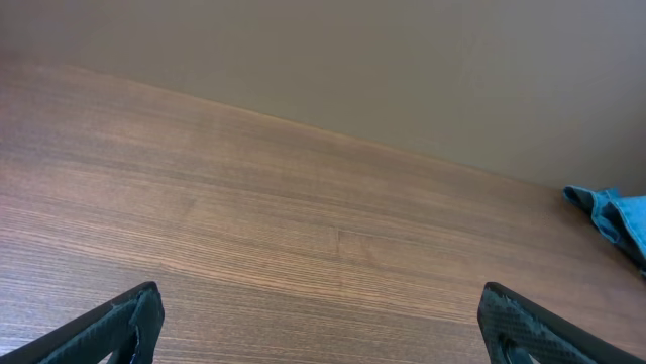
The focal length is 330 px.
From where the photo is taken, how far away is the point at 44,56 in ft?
1.728

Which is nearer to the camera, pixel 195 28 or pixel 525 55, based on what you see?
pixel 195 28

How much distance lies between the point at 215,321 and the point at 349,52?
44.2 centimetres

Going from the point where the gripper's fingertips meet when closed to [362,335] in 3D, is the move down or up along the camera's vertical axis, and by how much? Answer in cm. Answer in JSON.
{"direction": "down", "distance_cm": 9.5}

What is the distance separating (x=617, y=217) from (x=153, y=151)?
0.743 meters

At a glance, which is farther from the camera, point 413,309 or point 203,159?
point 203,159

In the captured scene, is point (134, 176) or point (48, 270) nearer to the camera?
point (48, 270)

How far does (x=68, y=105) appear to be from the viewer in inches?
16.96

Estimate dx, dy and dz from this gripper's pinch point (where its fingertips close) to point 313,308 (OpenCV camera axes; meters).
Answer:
(-0.008, 0.075, 0.187)

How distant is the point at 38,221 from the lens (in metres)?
0.275

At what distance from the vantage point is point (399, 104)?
0.584m

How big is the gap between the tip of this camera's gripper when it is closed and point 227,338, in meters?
0.181

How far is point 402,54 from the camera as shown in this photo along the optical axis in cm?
53.4

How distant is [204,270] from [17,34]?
0.534 meters

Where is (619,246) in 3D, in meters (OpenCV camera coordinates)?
(0.500, 0.108, 0.549)

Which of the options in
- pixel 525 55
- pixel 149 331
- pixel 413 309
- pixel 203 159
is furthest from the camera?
pixel 525 55

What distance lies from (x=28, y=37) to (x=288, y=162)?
0.460 meters

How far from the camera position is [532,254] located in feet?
1.505

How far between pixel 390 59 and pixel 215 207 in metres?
0.372

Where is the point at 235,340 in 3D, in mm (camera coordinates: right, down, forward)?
(-65, 116, 241)

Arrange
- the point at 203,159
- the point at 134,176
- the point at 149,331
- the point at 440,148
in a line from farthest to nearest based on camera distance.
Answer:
the point at 440,148 > the point at 203,159 > the point at 134,176 > the point at 149,331

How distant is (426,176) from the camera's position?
56.7cm

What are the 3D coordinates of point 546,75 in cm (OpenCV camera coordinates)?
(38.4, -18.5, 56.0)

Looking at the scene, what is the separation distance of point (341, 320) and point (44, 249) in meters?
0.246

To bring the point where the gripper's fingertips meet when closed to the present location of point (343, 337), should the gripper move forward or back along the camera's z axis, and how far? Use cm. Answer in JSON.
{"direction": "forward", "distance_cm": 17.4}

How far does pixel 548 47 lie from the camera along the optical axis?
0.533 meters

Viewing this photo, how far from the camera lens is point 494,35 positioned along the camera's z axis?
0.521 meters
